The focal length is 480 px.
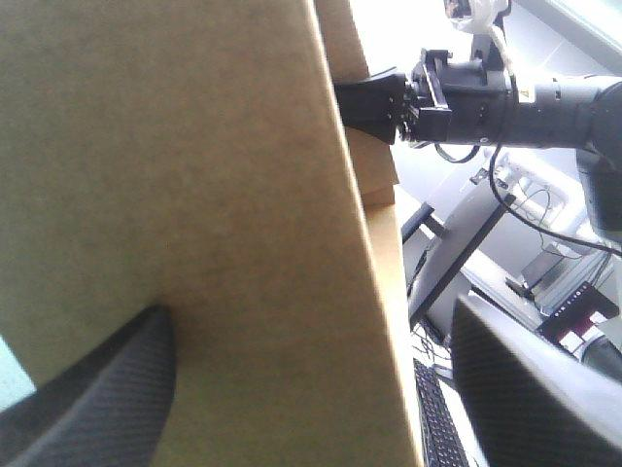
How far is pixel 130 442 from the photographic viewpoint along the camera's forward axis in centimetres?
9.4

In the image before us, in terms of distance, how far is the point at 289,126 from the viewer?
0.325 feet

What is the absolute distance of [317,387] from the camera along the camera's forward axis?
0.397ft

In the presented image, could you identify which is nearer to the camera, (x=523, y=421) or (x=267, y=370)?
(x=523, y=421)

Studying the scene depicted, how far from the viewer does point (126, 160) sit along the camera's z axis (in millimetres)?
106

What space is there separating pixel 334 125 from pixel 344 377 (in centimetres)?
6.2

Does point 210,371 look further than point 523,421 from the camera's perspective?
Yes

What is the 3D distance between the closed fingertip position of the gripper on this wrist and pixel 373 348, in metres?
0.01

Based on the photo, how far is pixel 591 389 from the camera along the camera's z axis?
7.6 cm

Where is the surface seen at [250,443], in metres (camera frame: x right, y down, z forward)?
(-0.015, 0.063, 0.130)

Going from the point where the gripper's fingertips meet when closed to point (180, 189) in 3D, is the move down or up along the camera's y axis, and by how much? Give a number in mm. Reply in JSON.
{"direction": "up", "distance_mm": 36}

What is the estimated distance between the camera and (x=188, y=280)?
11.4 centimetres

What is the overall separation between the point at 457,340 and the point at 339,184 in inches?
1.92

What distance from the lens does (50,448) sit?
0.216 ft

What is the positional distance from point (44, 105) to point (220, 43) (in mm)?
41

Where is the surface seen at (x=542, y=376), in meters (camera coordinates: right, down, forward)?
(0.039, 0.028, 0.081)

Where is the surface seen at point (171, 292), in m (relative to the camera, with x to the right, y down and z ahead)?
(-0.033, 0.020, 0.116)

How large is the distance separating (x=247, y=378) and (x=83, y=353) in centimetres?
4.3

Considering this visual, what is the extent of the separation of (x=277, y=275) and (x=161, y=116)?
0.142 feet

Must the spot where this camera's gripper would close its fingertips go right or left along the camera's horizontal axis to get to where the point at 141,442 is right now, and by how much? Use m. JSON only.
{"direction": "left", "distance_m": 0.035}

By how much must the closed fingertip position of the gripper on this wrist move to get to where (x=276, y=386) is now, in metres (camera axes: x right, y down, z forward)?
(-0.009, 0.013, 0.002)

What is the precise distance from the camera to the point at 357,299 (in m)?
0.11

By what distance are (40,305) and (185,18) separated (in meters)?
0.08

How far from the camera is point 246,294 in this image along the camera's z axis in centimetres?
11.4
